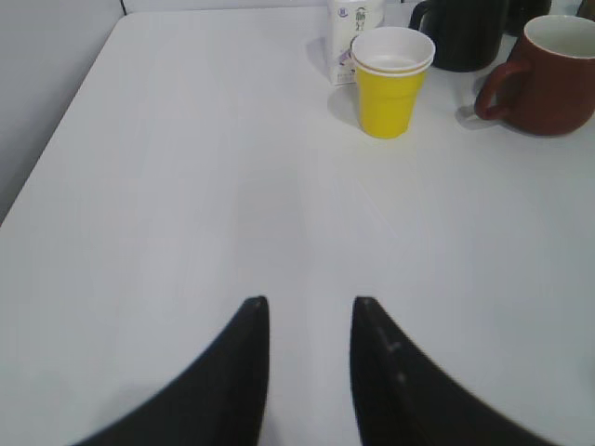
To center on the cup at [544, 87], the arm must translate right.
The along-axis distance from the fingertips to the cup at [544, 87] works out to 31.6 cm.
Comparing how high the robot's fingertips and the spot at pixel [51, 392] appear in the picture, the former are higher.
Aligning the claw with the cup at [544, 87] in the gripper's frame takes 21.0 cm right and 2.9 cm up.
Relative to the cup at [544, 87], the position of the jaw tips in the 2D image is lower.
